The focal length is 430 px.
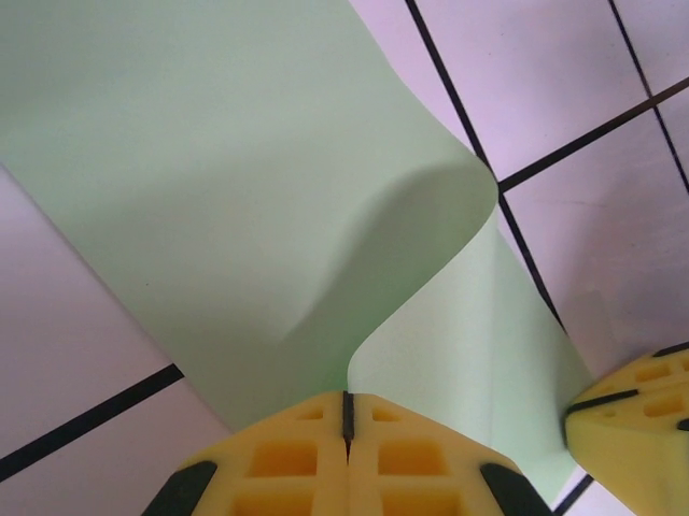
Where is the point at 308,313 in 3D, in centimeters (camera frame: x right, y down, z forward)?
(-0.9, 1.4, 10.9)

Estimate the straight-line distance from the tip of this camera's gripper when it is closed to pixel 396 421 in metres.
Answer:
0.019

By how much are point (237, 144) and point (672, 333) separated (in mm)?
178

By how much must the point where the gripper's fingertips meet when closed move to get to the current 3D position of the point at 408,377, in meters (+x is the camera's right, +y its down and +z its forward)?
(0.014, -0.007, 0.005)

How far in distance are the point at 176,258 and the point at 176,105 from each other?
0.122 ft

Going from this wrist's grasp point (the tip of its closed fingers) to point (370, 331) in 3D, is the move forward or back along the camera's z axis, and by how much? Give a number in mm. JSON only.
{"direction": "forward", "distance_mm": 22}

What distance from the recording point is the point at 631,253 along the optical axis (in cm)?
16.2

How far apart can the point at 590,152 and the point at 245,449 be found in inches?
6.27

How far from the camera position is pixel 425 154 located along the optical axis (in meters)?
0.129

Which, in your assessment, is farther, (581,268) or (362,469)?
(581,268)

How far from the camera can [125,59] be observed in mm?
99

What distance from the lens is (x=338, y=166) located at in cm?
11.7

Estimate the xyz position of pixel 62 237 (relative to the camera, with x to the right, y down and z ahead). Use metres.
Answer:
(-0.060, -0.005, 0.090)

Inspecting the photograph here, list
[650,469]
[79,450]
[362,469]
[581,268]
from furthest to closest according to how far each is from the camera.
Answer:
[581,268]
[650,469]
[79,450]
[362,469]

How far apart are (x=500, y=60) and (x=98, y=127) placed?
12.7cm

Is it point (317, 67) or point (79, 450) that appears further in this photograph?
point (317, 67)

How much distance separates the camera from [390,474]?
0.072 meters

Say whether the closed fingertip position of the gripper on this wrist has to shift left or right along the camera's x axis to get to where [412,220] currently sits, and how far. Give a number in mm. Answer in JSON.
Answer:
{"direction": "right", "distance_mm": 19}

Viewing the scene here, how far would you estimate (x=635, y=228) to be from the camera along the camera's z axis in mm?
165

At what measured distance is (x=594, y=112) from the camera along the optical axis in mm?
163

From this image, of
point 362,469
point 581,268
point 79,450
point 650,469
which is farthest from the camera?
point 581,268

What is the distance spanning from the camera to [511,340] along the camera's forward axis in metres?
0.135

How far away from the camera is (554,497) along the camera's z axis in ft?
0.442

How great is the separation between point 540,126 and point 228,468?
147 mm

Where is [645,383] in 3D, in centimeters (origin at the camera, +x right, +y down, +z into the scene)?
(9.3, 3.8, 12.9)

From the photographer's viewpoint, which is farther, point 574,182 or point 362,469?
point 574,182

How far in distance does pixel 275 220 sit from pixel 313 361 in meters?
0.037
